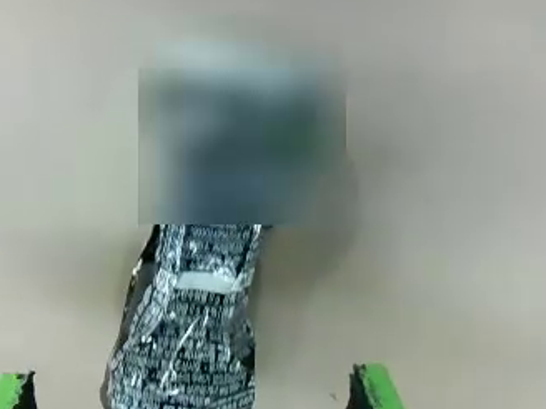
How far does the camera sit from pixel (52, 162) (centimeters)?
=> 22.4cm
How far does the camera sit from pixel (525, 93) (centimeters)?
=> 22.8cm
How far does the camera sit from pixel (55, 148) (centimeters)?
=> 22.3cm
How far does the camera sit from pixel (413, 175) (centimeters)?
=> 23.2cm
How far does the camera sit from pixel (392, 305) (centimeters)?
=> 24.2cm
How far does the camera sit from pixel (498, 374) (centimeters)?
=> 25.1cm
